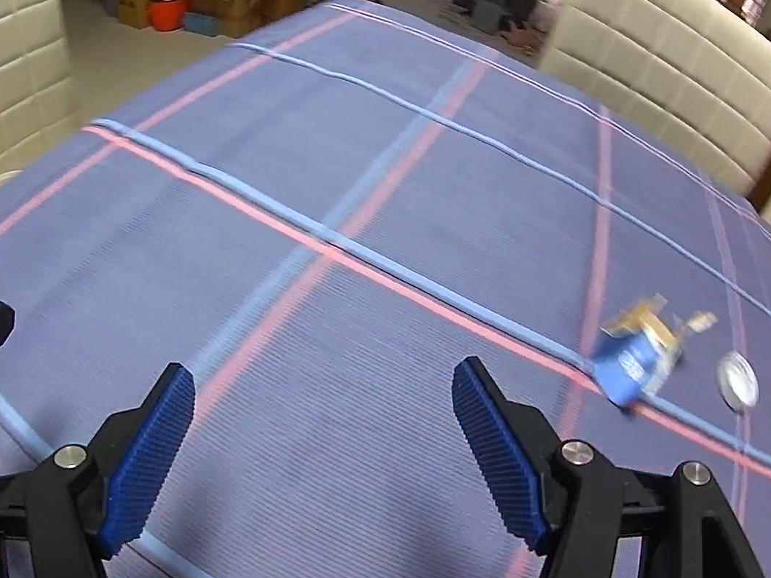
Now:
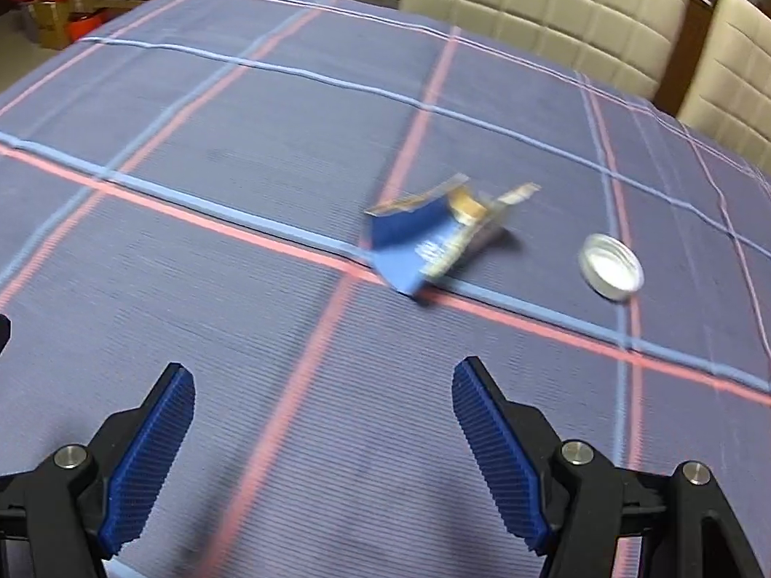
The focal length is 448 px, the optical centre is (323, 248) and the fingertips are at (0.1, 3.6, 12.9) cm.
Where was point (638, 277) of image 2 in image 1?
[754, 392]
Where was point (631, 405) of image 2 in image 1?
[739, 498]
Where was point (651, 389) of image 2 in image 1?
[751, 487]
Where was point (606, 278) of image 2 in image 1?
[737, 392]
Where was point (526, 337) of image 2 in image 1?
[684, 441]
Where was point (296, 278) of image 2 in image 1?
[539, 385]
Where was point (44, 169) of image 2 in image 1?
[242, 210]
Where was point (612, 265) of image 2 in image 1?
[739, 381]
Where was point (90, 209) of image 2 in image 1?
[319, 278]
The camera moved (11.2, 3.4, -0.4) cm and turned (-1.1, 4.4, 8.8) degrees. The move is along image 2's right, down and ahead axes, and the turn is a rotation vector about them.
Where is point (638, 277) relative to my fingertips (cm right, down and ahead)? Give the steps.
Same point in image 1: (754, 392)
Lens distortion: too large to triangulate
Depth ≈ 21.5 cm
Right of the camera ≈ 18.5 cm
Down from the camera ≈ 1.7 cm
Offset = (right, down, depth) - fingertips = (18.5, 1.7, 21.5) - (0.1, 3.6, 12.9) = (18.4, -1.9, 8.6) cm
Between the fingers? no
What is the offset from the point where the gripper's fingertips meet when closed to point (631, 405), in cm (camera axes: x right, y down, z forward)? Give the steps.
Same point in image 1: (739, 498)
Lens distortion: too large to triangulate
Depth ≈ 17.5 cm
Right of the camera ≈ 15.4 cm
Down from the camera ≈ 7.8 cm
Offset = (right, down, depth) - fingertips = (15.4, 7.8, 17.5) - (0.1, 3.6, 12.9) = (15.3, 4.2, 4.6) cm
Between the fingers? no
